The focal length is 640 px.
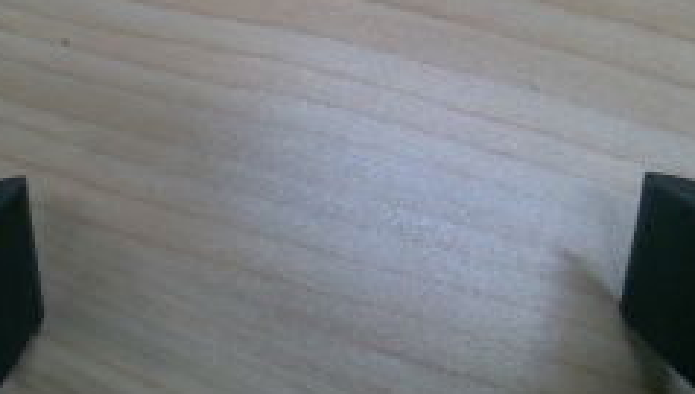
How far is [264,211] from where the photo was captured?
92 mm

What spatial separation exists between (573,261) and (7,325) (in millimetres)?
75

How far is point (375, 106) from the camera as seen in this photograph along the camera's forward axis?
10.1 cm

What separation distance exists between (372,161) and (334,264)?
17 millimetres

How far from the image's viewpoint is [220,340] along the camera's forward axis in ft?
0.277

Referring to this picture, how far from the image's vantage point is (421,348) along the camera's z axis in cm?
8.7

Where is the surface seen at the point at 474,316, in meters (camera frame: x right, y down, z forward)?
(0.017, 0.016, 0.090)

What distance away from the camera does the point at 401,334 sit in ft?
0.288

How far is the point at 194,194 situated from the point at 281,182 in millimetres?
13

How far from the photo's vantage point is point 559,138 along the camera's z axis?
10.2 centimetres

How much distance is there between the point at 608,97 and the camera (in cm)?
10.7

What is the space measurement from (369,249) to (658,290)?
36 mm

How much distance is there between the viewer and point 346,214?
0.306ft

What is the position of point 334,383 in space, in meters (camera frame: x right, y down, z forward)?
(-0.002, 0.024, 0.084)

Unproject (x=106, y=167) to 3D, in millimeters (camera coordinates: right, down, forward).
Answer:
(-36, -4, 92)

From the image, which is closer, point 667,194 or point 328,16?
point 667,194

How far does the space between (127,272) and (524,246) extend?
0.185 ft

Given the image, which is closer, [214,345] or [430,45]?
[214,345]

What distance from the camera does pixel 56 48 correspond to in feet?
0.324
